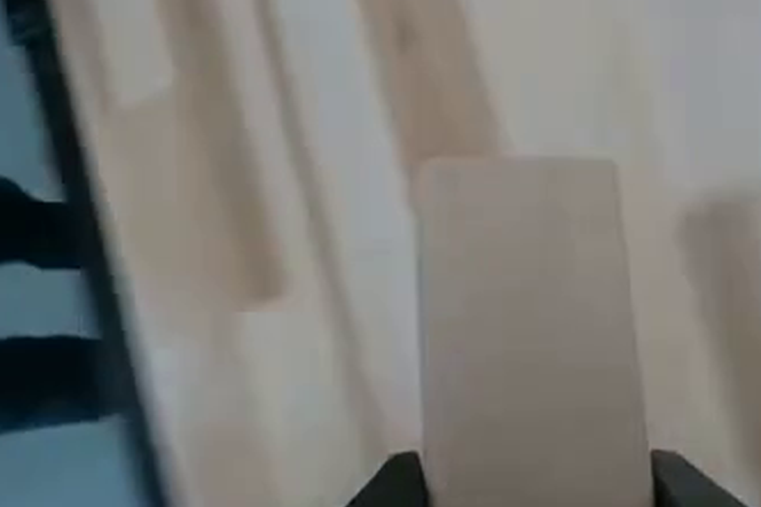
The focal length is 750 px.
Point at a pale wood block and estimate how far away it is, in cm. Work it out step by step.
Location: (537, 471)
Endpoints: (423, 385), (638, 374)
Size in the image = √((638 - 423)² + (385 - 374)²) = 215 px
Physical size ≈ 2.9 cm
Depth = focal length × physical size / size in the image = 750 × 2.9 / 215 = 10.1 cm
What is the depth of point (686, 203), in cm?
24.8
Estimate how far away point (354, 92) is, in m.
0.286
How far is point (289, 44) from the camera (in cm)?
29.5
